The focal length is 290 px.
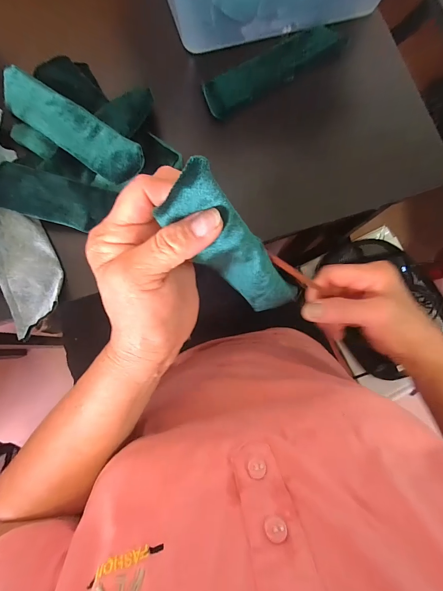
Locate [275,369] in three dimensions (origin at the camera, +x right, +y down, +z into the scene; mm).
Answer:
(57, 78, 307)

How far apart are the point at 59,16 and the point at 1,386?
97.9cm

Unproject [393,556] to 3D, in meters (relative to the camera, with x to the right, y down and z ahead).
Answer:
(0.088, 0.133, 0.149)

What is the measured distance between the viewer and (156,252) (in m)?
0.164

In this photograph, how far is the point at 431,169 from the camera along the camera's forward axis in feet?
1.166

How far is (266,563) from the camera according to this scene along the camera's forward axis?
0.154m

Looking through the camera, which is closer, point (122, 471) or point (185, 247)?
point (185, 247)

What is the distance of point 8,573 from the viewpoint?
18.8 centimetres

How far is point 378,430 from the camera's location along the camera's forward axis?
0.695ft

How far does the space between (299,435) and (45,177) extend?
12.40 inches

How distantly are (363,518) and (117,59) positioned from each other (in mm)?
660

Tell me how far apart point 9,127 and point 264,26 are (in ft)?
0.974

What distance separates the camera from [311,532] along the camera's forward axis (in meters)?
0.167

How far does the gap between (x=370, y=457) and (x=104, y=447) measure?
0.202 m

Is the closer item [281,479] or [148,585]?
[148,585]

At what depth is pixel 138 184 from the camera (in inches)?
6.71

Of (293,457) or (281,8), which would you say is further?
(281,8)

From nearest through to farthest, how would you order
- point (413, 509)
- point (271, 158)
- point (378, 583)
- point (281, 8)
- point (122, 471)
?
point (378, 583)
point (413, 509)
point (122, 471)
point (281, 8)
point (271, 158)

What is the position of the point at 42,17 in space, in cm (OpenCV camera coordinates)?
(-24.6, -38.1, 39.9)

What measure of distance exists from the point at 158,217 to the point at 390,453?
0.218 meters

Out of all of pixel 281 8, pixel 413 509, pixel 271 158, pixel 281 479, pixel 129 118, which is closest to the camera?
pixel 413 509

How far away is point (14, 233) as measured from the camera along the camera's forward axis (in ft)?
0.934

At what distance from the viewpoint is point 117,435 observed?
24.6 cm
